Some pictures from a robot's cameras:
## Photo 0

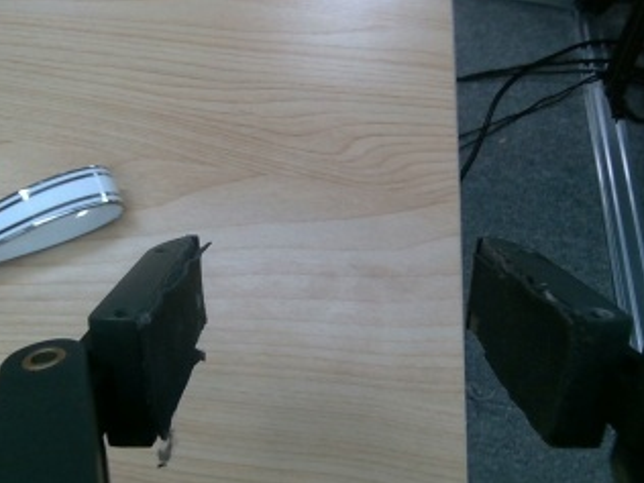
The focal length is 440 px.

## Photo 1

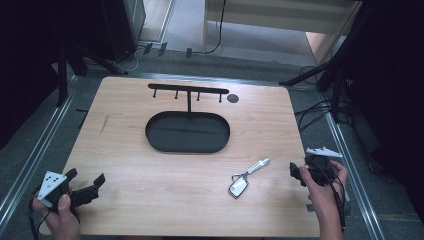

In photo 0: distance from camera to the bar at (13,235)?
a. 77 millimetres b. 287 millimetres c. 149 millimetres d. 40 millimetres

c.

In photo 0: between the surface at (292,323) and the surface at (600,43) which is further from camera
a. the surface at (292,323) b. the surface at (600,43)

b.

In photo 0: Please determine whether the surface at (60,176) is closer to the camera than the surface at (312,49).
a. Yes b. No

a.

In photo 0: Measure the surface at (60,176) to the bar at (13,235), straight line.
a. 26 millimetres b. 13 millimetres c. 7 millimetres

a.

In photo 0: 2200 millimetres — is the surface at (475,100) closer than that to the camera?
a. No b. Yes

b.

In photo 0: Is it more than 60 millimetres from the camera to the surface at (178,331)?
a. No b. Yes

b.

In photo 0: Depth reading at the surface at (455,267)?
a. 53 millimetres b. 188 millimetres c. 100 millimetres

b.

